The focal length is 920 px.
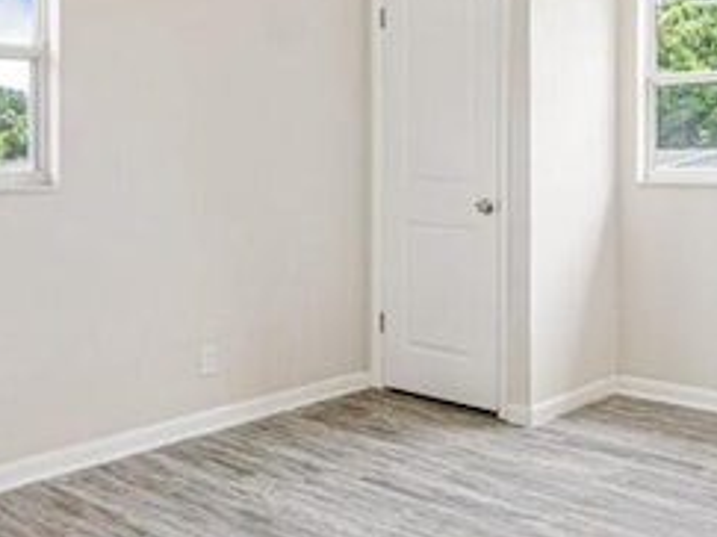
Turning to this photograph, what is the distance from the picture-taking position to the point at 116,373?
391 cm

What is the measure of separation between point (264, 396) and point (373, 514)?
1312 mm

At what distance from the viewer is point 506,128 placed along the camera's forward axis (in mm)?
4125

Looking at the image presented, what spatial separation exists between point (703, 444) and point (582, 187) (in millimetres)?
1307

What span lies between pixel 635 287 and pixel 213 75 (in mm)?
2271

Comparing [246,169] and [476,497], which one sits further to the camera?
[246,169]

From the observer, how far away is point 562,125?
419 cm

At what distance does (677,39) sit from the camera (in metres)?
4.30

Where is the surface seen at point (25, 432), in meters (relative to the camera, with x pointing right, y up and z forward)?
(-1.20, -0.58, 3.68)

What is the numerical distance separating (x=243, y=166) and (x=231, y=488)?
1.44 m

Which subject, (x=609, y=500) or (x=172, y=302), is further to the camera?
(x=172, y=302)

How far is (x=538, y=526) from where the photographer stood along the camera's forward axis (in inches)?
120

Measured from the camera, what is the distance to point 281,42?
4331 millimetres

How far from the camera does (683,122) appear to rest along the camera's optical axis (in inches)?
170

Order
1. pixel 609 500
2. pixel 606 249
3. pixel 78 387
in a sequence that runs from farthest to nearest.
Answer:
1. pixel 606 249
2. pixel 78 387
3. pixel 609 500

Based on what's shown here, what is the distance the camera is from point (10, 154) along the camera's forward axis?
3.66 metres

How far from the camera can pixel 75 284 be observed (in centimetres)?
376

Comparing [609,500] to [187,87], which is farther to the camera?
[187,87]

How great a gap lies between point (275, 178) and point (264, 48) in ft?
1.97

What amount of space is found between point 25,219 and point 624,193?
2.71m

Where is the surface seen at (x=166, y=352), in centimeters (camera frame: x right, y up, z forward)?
(-77, -34, 406)

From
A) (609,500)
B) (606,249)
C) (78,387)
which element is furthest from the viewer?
(606,249)

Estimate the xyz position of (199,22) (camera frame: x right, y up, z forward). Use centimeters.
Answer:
(-67, 106, 400)
